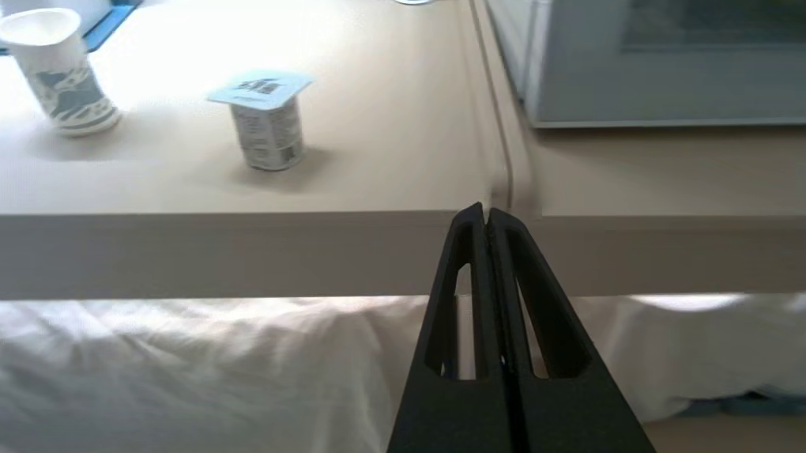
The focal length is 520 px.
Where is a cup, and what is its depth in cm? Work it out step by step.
Location: (58, 69)
Endpoints: (30, 10), (80, 134)
Size in the image = sqrt((80 - 30)**2 + (134 - 10)**2) = 134 px
True size ~ 10.6 cm
Distance from the camera = focal length * true size / size in the image = 520 * 10.6 / 134 = 41.1 cm
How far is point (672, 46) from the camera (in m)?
0.411
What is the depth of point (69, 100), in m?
0.426
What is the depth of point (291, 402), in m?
0.696
